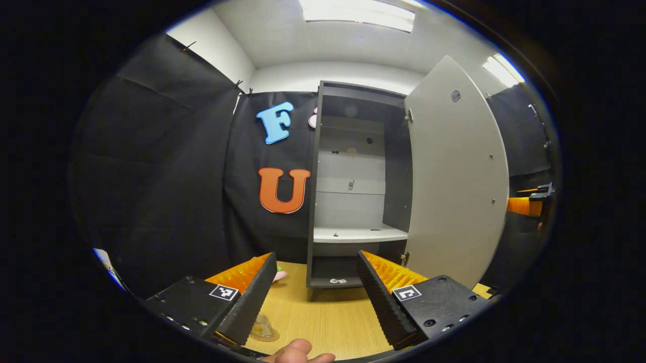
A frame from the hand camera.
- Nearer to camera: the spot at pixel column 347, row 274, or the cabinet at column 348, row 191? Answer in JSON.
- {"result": "spot at pixel column 347, row 274"}
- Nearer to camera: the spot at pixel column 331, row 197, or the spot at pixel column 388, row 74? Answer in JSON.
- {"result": "spot at pixel column 331, row 197"}
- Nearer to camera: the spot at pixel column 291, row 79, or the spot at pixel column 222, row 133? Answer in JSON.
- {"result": "spot at pixel column 222, row 133"}
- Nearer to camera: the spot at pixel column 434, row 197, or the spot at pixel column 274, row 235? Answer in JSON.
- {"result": "spot at pixel column 434, row 197"}
